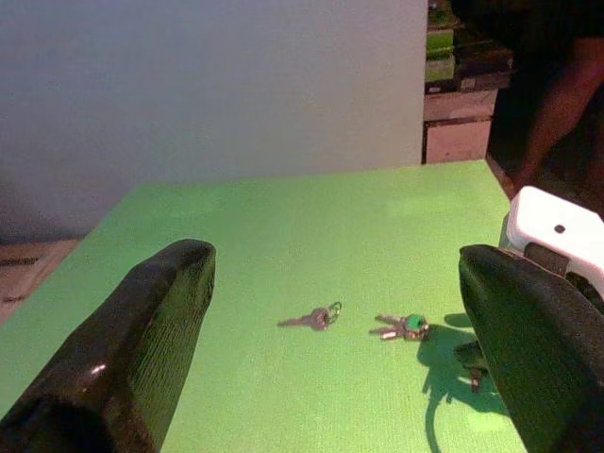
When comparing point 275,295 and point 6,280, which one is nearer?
point 275,295

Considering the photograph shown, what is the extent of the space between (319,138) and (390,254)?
0.756ft

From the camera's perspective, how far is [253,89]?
0.54 m

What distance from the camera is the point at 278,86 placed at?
21.20 inches

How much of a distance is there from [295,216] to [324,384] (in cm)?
25.4

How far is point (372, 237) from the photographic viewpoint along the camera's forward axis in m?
0.47

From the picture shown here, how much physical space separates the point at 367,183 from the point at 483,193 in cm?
16.0

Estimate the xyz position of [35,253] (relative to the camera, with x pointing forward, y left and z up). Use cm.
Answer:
(68.6, 49.0, -4.4)

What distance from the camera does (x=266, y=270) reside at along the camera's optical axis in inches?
17.36

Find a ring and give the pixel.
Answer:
[337, 306]

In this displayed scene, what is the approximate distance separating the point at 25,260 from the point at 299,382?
0.61m

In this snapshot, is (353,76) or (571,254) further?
(353,76)

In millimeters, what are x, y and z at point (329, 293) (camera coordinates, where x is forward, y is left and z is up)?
(401, -24, -68)

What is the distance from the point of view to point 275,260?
17.94 inches

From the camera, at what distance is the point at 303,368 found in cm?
33.4

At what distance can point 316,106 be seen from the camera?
55.1 cm

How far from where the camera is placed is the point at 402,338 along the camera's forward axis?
1.138ft
